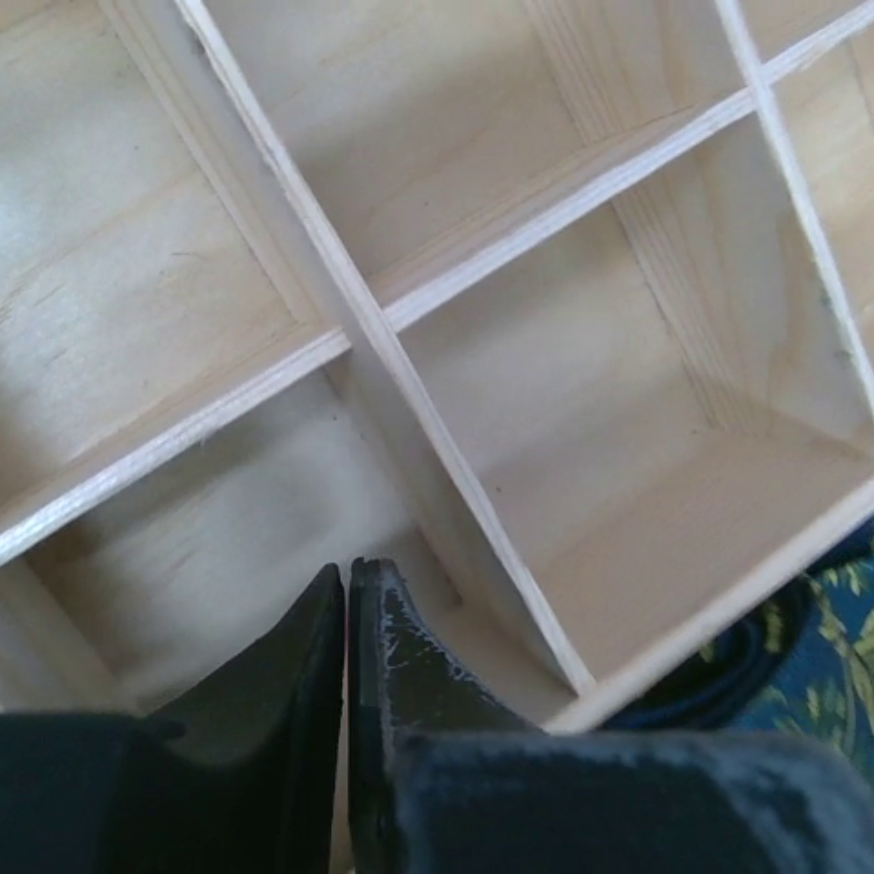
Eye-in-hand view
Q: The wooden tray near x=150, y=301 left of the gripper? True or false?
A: true
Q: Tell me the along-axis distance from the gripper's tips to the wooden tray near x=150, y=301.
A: Approx. 2in.
